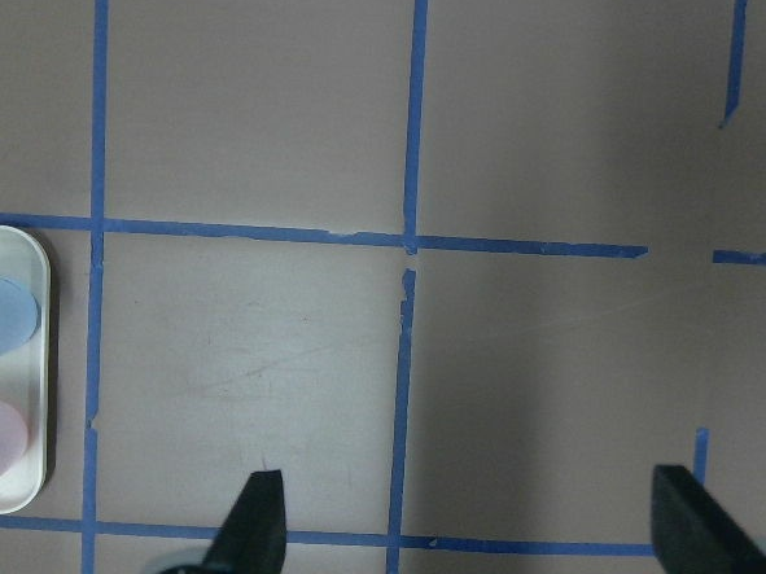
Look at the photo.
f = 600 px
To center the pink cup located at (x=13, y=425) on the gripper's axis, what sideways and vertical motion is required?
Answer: Left by 32.1 centimetres, down by 9.6 centimetres.
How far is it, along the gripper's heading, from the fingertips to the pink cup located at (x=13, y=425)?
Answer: Approx. 28.1 centimetres.
